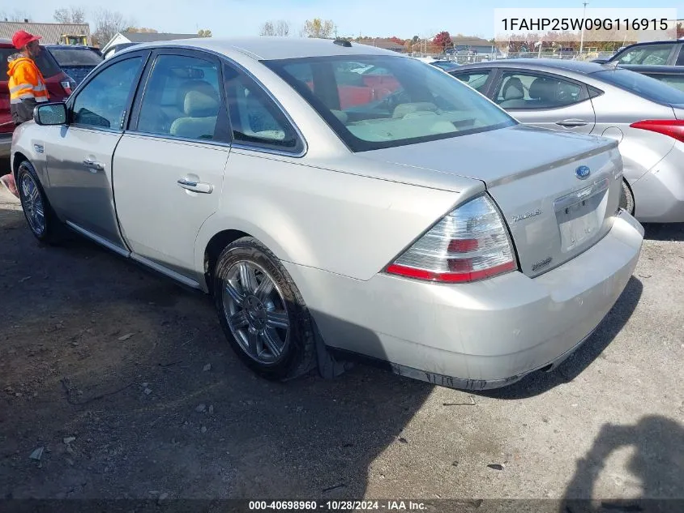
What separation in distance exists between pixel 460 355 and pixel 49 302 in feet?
10.3

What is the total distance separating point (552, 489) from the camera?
2.42m

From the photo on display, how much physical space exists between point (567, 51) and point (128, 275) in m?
42.8

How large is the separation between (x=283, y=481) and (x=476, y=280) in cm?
115

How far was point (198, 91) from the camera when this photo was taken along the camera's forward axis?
3.36 m

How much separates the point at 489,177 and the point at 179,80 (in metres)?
2.07

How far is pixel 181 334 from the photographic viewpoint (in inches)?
146

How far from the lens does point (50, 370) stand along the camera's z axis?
3.33m

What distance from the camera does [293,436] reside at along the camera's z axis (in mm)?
2771

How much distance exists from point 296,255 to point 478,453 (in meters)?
1.19

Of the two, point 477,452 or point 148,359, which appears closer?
point 477,452

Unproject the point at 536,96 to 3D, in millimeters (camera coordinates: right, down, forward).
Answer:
(1809, -1489, 5591)

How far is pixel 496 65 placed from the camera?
5907 mm

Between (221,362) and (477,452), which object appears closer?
(477,452)

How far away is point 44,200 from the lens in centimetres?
495

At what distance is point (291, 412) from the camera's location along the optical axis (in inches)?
116

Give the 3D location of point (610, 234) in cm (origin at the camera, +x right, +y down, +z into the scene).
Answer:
(135, -11, 302)

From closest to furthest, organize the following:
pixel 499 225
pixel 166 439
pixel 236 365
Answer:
pixel 499 225 → pixel 166 439 → pixel 236 365

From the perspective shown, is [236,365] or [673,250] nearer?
[236,365]

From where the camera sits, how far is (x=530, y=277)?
242 centimetres

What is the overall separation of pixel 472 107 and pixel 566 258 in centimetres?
119

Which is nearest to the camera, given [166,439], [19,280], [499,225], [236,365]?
[499,225]

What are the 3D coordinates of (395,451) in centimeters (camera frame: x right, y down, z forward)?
(24, 87, 267)
